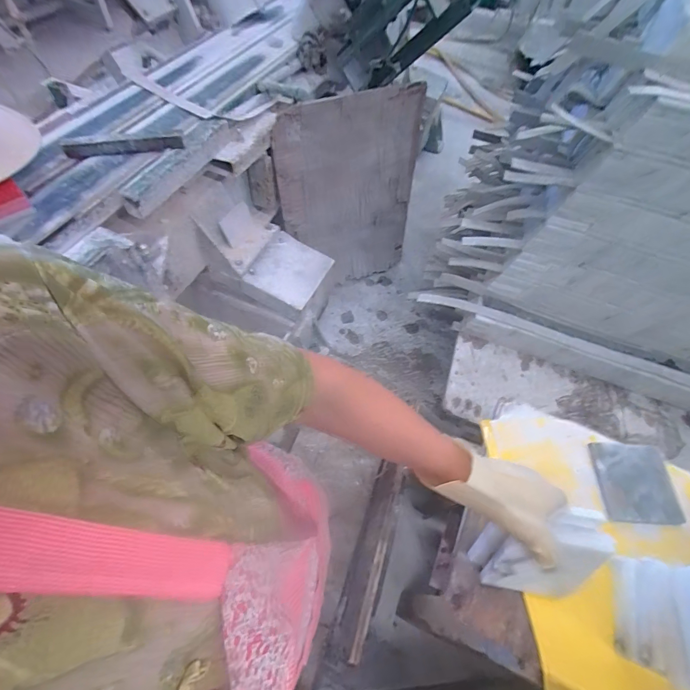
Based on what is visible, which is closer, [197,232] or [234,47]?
[197,232]

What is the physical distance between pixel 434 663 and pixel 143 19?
7.240 feet

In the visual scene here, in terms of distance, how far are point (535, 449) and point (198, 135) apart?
1027 millimetres

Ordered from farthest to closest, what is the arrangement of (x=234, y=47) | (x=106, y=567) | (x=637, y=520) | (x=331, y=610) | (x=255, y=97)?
(x=234, y=47) → (x=255, y=97) → (x=331, y=610) → (x=637, y=520) → (x=106, y=567)

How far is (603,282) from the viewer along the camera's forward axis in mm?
1050

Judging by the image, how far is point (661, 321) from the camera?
3.532ft

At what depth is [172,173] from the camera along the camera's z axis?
0.845 metres

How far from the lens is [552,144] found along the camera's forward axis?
1033 mm

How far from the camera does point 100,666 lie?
0.453 feet

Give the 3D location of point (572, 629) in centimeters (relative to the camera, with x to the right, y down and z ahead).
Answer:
(25.6, 32.0, 39.9)

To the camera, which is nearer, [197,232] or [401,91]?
[197,232]

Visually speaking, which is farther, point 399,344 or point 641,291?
point 399,344

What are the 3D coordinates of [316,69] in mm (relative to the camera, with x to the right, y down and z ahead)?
(-101, -985, 1265)

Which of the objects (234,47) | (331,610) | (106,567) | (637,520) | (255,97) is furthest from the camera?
(234,47)

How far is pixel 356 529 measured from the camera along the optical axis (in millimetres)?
1110

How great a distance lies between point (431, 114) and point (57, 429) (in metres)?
2.619

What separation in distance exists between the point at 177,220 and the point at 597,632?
1143mm

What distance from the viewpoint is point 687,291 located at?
3.225ft

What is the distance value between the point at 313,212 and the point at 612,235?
0.960 m

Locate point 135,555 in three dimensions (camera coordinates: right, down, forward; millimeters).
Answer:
(-85, 85, 143)

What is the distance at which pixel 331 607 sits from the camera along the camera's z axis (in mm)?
1011

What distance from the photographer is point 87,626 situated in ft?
0.437

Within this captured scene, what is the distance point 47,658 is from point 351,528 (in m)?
1.105
